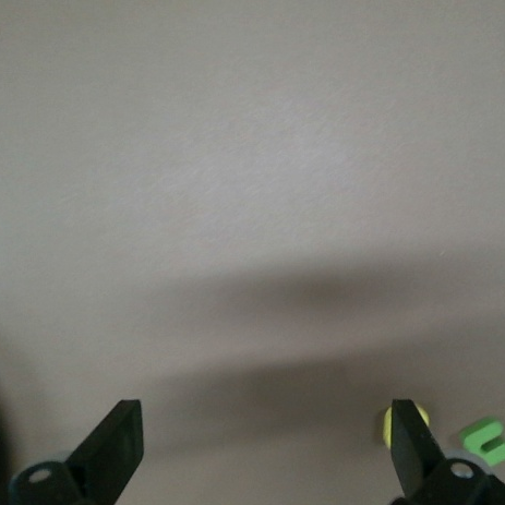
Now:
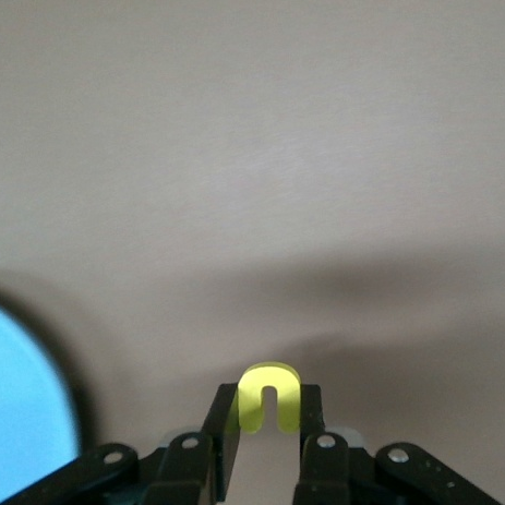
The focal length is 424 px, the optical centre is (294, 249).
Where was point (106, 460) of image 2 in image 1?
on the gripper
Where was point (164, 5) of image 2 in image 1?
[78, 26]
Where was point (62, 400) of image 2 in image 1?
out of view
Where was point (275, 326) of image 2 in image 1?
[192, 346]
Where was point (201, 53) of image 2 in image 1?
[116, 75]
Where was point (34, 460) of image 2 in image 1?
out of view
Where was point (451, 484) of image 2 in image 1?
on the gripper
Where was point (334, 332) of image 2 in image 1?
[250, 351]
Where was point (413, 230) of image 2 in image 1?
[327, 251]
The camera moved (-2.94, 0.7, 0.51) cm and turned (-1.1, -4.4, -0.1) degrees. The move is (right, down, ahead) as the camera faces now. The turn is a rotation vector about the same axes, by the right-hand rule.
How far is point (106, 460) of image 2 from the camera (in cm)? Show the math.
In image 1: it moves with the camera, so can't triangulate
Depth ≈ 10.6 cm
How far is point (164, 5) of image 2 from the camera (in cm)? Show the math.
In image 1: (78, 26)
Lens distortion: small
With the camera's turn undone = (78, 26) rotated by (1.1, 4.4, 0.1) degrees = (116, 23)
Shift in x = 116 − 164 = -48 px
Pixels from centre = 116 − 294 = -178 px
Depth = (focal length × move right − pixels from centre × move ahead) / shift = (424 × (-2.94) − (-178) × 0.51) / (-48) = (-1246.56 − (-90.78)) / (-48) = -1155.78 / (-48) = 24.1 cm
